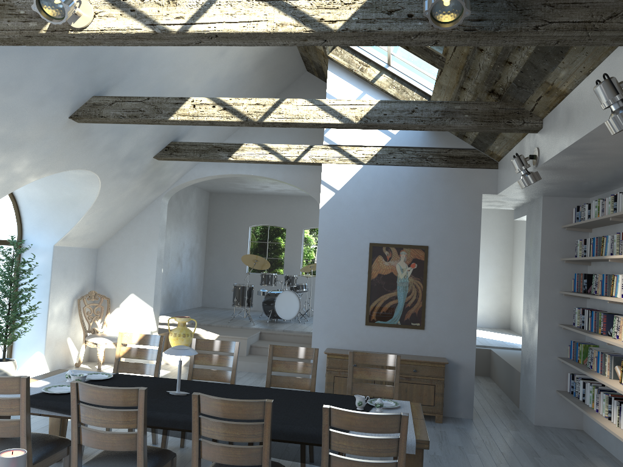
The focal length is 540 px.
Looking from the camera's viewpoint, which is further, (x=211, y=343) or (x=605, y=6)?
(x=211, y=343)

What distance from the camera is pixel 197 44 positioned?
3.36 m

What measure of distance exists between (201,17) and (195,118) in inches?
83.6

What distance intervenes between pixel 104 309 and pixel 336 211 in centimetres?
432

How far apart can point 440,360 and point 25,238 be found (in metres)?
5.94

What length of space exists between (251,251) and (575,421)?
8.93 m

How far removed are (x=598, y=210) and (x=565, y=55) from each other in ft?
8.80

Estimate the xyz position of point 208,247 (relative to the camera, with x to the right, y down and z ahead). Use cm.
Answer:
(-265, 35, 1388)

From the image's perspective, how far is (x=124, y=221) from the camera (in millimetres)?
8575

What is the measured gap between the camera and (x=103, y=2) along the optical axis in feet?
10.8

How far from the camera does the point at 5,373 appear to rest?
268 inches

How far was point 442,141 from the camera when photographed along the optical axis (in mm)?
6843

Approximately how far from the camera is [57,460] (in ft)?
11.7

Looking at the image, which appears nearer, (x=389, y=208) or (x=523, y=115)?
(x=523, y=115)

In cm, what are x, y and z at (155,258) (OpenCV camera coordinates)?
(-250, 40, 863)

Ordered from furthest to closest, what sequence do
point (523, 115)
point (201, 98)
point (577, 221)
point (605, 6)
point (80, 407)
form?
1. point (577, 221)
2. point (201, 98)
3. point (523, 115)
4. point (80, 407)
5. point (605, 6)

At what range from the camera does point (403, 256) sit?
6.82 m

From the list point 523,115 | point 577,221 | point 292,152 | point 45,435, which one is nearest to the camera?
point 45,435

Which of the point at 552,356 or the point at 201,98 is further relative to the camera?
the point at 552,356

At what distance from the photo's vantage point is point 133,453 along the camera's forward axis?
134 inches

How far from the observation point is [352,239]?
22.7 feet

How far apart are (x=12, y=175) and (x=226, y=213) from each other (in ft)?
27.2

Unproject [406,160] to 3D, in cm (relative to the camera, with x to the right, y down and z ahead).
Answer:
(122, -93, 691)
